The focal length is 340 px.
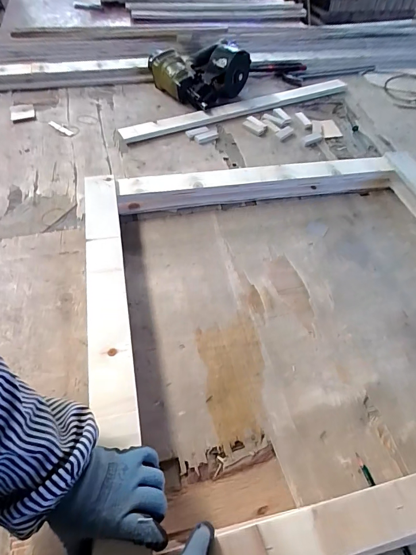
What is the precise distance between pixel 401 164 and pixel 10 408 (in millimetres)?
855

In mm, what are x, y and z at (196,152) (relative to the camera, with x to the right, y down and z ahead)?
(-29, -318, 878)

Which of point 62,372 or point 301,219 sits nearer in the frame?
point 62,372

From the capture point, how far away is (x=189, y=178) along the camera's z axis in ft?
2.425

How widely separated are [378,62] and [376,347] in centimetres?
106.9

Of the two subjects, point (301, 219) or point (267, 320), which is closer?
point (267, 320)

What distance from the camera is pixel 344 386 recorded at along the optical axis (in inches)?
21.05

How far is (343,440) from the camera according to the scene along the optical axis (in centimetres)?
48.8

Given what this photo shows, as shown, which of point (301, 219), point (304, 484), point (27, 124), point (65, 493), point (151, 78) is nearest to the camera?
point (65, 493)

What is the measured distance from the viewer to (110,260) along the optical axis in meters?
0.605

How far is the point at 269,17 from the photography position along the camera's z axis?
4.370 feet

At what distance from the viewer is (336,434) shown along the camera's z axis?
492 millimetres

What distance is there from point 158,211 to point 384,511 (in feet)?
2.065

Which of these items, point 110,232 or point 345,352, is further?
point 110,232

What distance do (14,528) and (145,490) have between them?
12.1 centimetres

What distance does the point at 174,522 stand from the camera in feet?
1.394

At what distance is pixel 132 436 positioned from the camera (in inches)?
16.86

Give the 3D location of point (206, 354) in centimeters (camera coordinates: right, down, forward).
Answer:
(-0.2, 12.5, 55.8)

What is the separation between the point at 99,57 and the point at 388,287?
1.139 m

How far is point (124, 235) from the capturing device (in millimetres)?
726

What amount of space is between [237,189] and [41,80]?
0.843 m

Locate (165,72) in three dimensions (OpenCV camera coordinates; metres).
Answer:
(-0.125, -0.598, 1.002)

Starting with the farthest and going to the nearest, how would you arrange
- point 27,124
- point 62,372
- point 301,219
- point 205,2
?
point 205,2 > point 27,124 > point 301,219 > point 62,372
